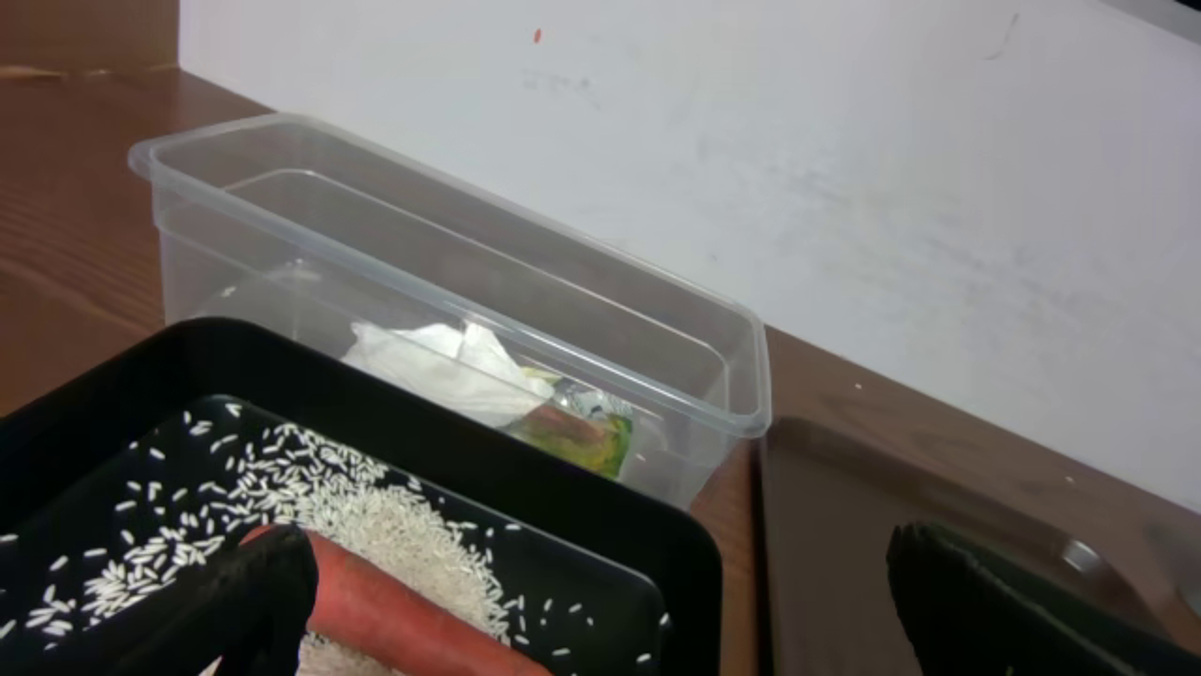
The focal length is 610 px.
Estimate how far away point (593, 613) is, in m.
0.278
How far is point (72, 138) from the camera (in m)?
0.453
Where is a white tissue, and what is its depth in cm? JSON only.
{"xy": [453, 365], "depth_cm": 30.5}
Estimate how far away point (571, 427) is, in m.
0.314
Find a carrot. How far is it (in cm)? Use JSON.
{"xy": [372, 613], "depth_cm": 21.3}
